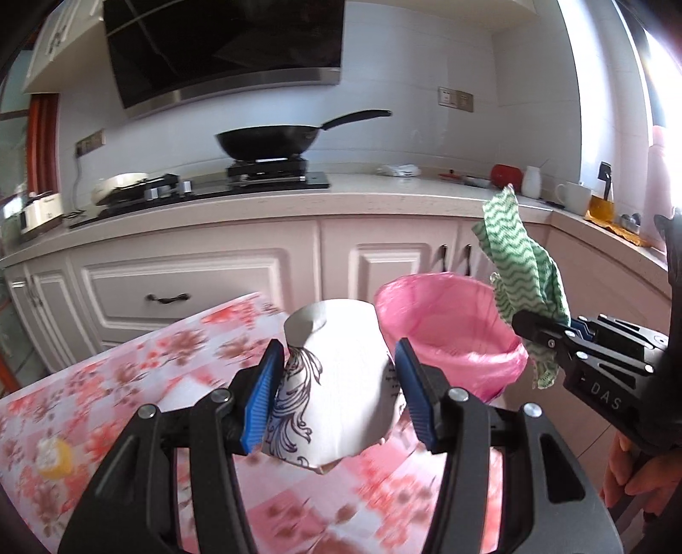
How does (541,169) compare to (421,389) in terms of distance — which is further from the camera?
(541,169)

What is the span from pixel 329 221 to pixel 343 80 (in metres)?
0.74

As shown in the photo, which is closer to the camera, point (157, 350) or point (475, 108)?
point (157, 350)

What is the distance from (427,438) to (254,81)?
41.12 inches

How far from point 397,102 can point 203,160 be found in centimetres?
81.7

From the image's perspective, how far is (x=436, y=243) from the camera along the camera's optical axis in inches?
20.87

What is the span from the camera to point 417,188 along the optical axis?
1.750 feet

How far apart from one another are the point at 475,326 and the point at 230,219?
49.2 cm

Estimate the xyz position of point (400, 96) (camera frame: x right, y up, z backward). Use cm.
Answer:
(24.2, 73.6, -84.9)

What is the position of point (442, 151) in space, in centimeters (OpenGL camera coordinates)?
(43.7, 54.8, -96.2)

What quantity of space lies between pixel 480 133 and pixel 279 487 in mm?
1323

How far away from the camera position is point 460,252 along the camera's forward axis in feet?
1.79

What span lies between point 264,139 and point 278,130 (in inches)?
1.68

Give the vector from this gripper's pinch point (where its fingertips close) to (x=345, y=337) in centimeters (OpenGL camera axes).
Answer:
(0.3, 1.2, 2.7)

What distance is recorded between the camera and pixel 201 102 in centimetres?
77.1

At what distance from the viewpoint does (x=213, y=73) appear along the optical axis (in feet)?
2.08

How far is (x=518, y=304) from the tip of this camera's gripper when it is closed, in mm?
128

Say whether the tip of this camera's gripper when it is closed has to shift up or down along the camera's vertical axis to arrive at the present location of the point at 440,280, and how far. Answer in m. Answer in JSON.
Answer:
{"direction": "up", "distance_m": 0.035}

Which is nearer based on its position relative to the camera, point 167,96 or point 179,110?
point 167,96

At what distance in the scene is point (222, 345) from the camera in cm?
38.1

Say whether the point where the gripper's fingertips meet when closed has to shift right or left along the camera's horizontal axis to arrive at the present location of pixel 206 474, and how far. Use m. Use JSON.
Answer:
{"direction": "left", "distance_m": 0.031}

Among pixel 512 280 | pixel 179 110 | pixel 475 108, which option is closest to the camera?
pixel 512 280

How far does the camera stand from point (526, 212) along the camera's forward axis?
0.48 meters

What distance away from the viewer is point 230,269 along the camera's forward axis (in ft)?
1.69

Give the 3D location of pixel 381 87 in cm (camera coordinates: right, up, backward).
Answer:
(16.6, 76.5, -82.6)

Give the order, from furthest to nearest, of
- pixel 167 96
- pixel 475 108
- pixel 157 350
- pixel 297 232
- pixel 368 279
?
pixel 475 108 → pixel 167 96 → pixel 368 279 → pixel 297 232 → pixel 157 350

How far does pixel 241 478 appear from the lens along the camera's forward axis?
19.5 cm
